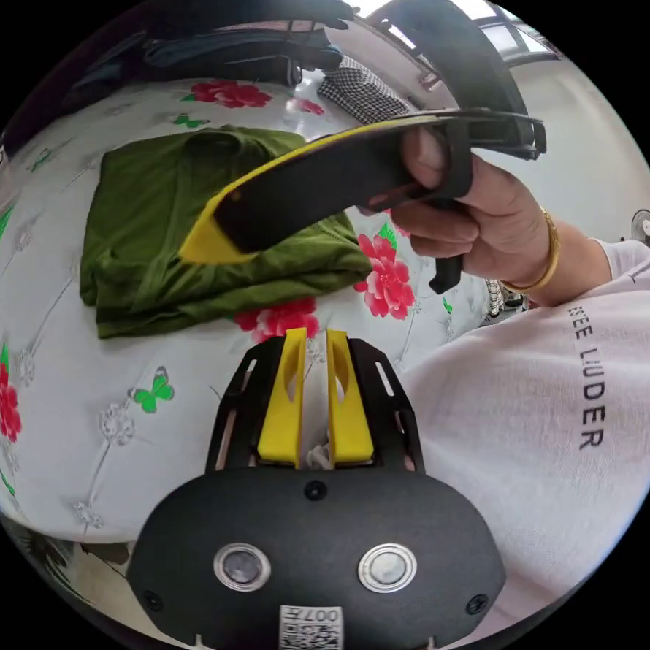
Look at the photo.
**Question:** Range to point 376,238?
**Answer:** approximately 11.2 inches

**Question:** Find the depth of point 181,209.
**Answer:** approximately 5.7 inches

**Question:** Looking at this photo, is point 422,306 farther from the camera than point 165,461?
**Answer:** yes

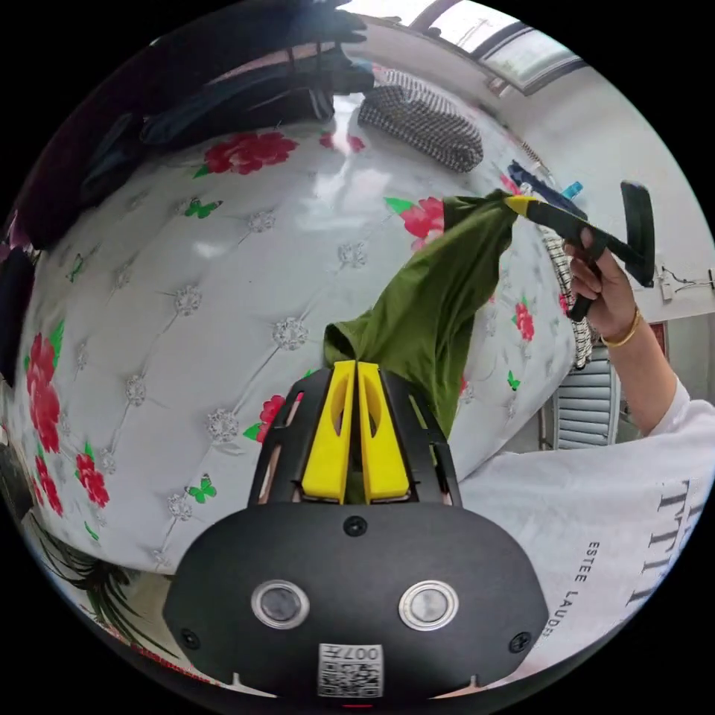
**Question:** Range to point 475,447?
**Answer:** approximately 10.5 inches

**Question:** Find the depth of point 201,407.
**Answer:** approximately 6.8 inches

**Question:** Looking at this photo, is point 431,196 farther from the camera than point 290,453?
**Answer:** yes

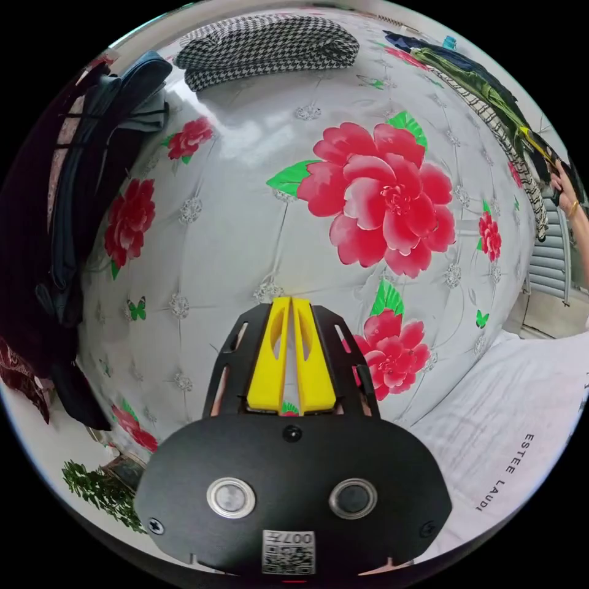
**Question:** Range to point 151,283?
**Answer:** approximately 7.3 inches

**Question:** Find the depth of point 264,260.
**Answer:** approximately 6.9 inches

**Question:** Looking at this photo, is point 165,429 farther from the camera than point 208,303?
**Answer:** yes

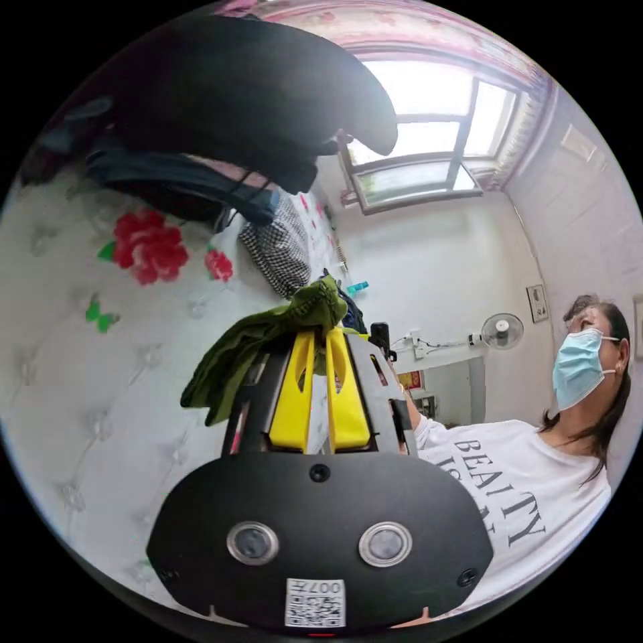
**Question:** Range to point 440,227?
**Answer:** approximately 69.6 inches

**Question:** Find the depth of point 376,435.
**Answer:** approximately 2.4 inches

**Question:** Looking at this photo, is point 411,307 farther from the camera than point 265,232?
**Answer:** yes

